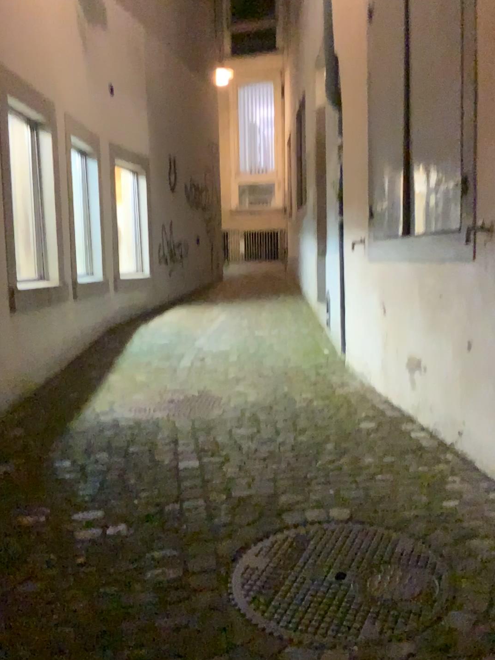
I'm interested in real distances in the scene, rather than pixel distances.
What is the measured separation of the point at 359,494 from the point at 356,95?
9.27 ft

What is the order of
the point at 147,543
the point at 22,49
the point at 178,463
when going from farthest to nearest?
the point at 22,49, the point at 178,463, the point at 147,543

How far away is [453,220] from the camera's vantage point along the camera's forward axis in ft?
10.8

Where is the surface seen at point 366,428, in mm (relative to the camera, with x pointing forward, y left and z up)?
(3788, -618, -511)

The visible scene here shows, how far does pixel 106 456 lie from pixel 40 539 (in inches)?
33.8

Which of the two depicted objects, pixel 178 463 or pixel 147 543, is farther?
pixel 178 463

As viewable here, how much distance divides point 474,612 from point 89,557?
4.23 ft

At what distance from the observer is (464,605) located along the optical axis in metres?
2.16

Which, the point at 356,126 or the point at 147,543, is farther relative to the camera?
the point at 356,126

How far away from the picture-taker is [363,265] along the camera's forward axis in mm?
4745

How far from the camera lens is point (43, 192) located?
485 cm

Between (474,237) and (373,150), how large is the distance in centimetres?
148

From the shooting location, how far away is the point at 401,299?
13.2 ft

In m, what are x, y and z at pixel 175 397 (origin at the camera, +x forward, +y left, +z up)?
(4.50, 0.44, -0.41)

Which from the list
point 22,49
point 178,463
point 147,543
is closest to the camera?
point 147,543

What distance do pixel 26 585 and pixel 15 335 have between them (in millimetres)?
2295

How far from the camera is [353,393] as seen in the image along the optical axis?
4.48 m

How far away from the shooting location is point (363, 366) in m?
4.82

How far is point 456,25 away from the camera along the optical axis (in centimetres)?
313

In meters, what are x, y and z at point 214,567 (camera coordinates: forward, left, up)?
(2.46, 0.11, -0.79)

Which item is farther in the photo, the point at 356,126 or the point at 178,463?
the point at 356,126

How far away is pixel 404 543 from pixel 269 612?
611 millimetres

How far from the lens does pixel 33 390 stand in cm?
473
